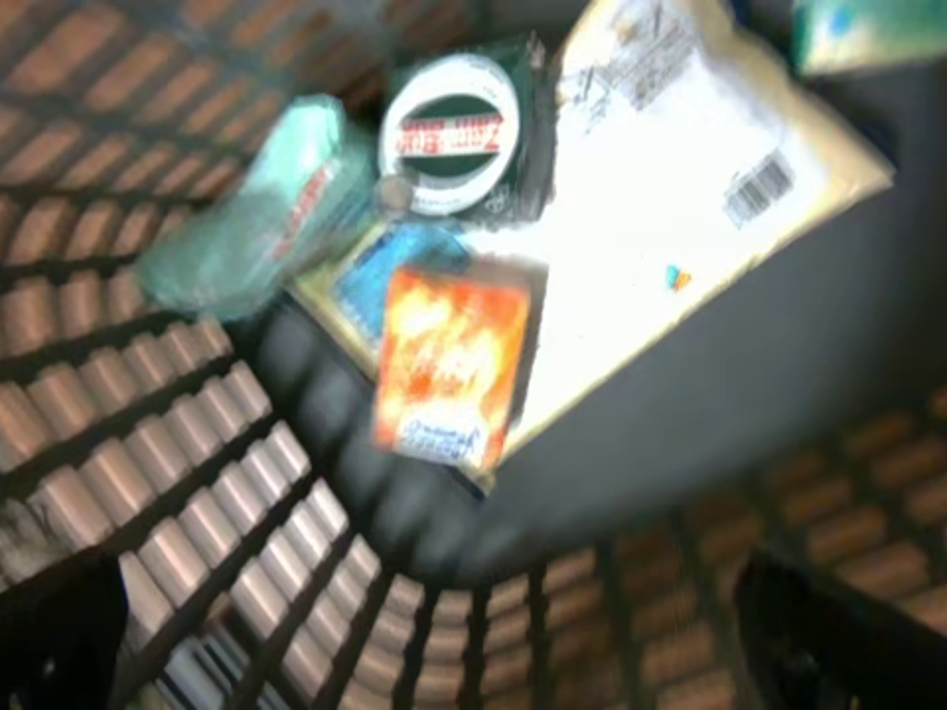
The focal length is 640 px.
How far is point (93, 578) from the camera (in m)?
0.09
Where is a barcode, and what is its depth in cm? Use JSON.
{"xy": [760, 188], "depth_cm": 23.6}
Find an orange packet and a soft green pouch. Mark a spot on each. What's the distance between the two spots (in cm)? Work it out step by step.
Orange packet: pixel (450, 365), depth ≈ 24.9 cm
Soft green pouch: pixel (253, 208), depth ≈ 25.6 cm
Gap in the image plane ≈ 10.1 cm
Depth gap = 25.6 - 24.9 = 0.7 cm
Total distance = sqrt(gap in the image plane^2 + depth gap^2) = sqrt(10.1^2 + 0.7^2) = 10.1 cm
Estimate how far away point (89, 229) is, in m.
0.23
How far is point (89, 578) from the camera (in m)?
0.09
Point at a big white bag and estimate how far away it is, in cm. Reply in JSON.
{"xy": [679, 217], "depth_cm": 24.3}
